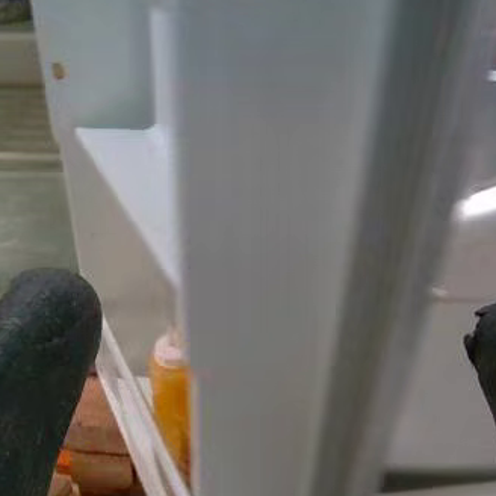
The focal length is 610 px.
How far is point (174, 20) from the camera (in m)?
0.210
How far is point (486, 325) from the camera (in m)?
0.098
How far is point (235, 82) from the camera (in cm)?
22.8
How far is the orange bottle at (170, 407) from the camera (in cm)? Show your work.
Real span ≈ 11.5 cm
Edge pixels: (170, 328), (170, 454)
Span in the image = 454 - 328 = 126 px
Depth = focal length × real span / span in the image = 610 × 11.5 / 126 = 55.7 cm
